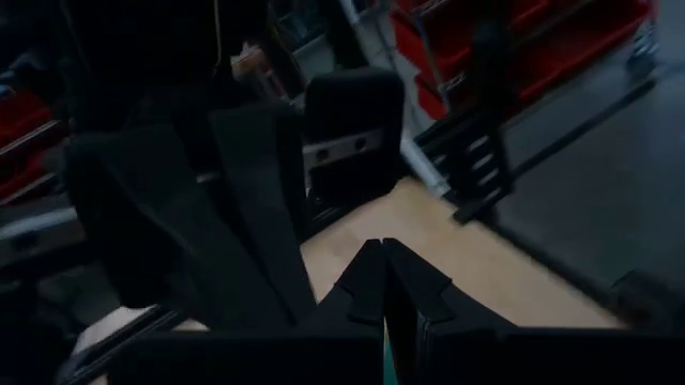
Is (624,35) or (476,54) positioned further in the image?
(624,35)

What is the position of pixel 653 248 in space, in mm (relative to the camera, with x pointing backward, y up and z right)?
(-1318, -204, 1186)

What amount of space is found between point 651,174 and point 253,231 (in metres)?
2.06

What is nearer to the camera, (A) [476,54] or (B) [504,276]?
(B) [504,276]

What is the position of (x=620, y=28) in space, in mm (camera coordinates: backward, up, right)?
(-1931, 943, 1551)

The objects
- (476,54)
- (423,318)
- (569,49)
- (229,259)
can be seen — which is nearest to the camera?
(423,318)

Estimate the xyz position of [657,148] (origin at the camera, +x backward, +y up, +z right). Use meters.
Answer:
(-1.675, 0.232, 1.529)

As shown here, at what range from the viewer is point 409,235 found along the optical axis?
0.54m

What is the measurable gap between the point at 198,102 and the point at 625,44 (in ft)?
8.83

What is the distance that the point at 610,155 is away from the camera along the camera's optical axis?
176.7 centimetres

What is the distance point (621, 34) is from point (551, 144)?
27.71 inches

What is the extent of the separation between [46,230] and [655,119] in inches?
98.18

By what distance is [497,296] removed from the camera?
1.303 feet

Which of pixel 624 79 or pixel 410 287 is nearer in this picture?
pixel 410 287

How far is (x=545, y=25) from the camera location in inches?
70.73

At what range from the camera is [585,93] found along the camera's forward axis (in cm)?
223.6

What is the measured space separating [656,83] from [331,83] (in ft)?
8.94

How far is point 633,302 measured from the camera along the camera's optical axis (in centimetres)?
29.0

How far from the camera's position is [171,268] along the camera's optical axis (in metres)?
0.10

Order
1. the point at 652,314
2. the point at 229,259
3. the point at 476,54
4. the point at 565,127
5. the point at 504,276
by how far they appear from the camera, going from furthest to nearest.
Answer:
the point at 565,127
the point at 476,54
the point at 504,276
the point at 652,314
the point at 229,259

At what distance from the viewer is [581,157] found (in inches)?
72.35

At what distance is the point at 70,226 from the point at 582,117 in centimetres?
252.5

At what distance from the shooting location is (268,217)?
3.69 inches
